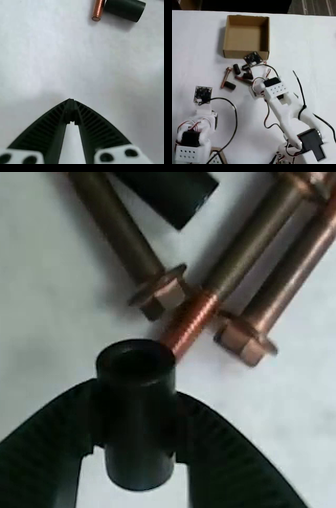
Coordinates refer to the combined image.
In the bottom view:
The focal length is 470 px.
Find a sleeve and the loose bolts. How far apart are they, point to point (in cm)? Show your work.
Sleeve: at (137, 442), depth ≈ 11.9 cm
Loose bolts: at (108, 201), depth ≈ 13.6 cm
Difference across the image ≈ 6.6 cm
Depth difference = 13.6 − 11.9 = 1.7 cm
Total distance = √(difference across the image² + depth difference²) = √(6.6² + 1.7²) = 6.8 cm
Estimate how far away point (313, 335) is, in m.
0.15
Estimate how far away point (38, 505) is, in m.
0.09
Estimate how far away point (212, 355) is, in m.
0.15
